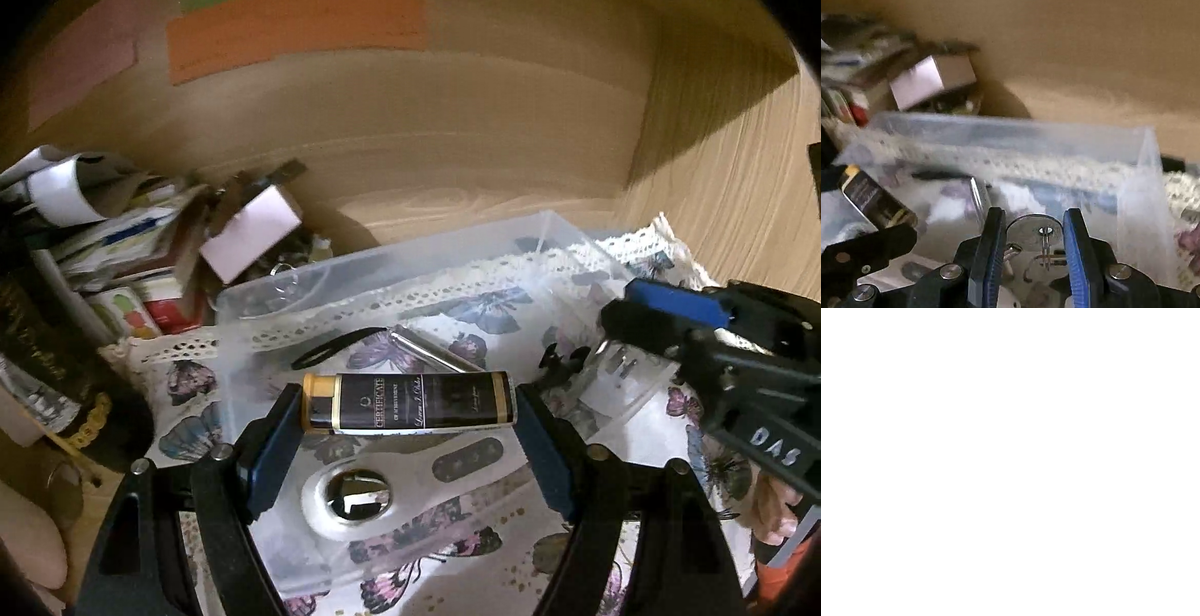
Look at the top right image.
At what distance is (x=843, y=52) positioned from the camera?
0.27 meters

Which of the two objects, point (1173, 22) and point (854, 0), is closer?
point (1173, 22)

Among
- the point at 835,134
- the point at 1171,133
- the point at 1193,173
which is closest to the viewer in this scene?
the point at 1193,173

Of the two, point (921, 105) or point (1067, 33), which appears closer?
point (1067, 33)

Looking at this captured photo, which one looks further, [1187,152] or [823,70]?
[1187,152]

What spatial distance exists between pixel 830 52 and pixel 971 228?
0.26m

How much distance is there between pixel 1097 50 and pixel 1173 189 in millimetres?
157

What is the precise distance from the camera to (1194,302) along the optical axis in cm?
6.1

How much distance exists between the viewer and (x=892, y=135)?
285 millimetres

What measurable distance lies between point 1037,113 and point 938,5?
0.18 meters

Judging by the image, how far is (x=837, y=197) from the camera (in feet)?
0.90

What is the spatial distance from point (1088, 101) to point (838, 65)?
0.28 meters

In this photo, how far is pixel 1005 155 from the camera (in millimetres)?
285

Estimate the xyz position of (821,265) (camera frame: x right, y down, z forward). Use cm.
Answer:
(-8.1, 4.7, 9.6)

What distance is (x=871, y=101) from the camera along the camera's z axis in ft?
0.94

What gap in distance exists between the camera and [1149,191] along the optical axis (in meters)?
0.18

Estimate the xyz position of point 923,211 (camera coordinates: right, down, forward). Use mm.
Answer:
(-83, 54, 260)

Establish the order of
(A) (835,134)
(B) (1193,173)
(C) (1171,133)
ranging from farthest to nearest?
(A) (835,134), (C) (1171,133), (B) (1193,173)

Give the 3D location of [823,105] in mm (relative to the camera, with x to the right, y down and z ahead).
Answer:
(-227, -57, 290)

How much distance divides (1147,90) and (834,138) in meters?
0.38

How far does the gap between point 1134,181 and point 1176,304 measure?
0.19 m

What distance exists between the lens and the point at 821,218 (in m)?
0.26

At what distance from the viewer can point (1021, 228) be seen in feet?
0.42
